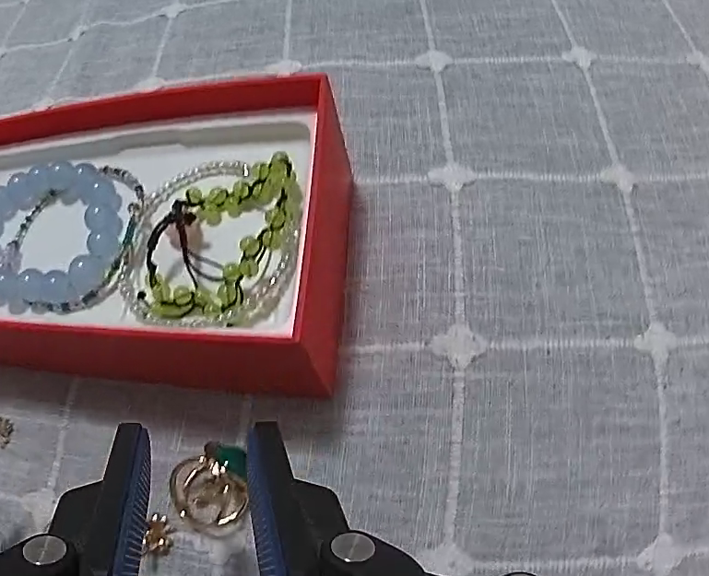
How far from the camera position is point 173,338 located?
147 millimetres

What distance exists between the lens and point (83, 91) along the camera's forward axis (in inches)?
10.99

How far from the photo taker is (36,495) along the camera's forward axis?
18.0 cm

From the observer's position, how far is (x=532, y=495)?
0.545 ft

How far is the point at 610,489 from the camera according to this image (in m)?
0.163

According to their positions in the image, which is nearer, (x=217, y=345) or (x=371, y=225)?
(x=217, y=345)

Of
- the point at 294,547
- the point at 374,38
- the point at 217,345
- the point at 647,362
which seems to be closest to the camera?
the point at 294,547

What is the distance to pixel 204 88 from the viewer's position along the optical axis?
0.608 ft

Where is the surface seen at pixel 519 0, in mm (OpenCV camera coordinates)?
(98, -152, 272)

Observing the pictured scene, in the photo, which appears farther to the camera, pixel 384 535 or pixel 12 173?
pixel 12 173

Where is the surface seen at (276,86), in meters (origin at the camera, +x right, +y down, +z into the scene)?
(-0.024, -0.069, 0.184)

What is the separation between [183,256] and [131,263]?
0.068 ft

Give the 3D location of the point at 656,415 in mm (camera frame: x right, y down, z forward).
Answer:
(106, 41, 171)

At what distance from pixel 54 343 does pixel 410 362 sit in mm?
119

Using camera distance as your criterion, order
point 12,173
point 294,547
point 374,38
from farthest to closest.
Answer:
1. point 374,38
2. point 12,173
3. point 294,547

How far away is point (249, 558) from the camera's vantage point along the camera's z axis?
16.6 cm

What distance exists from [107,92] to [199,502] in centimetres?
22.2

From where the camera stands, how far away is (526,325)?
7.59 inches

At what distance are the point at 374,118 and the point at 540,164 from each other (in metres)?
0.075

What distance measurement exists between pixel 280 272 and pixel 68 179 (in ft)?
0.319

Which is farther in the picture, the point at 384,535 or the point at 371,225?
the point at 371,225

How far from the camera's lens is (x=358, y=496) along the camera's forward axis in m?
0.173

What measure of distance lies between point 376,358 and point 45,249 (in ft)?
0.414
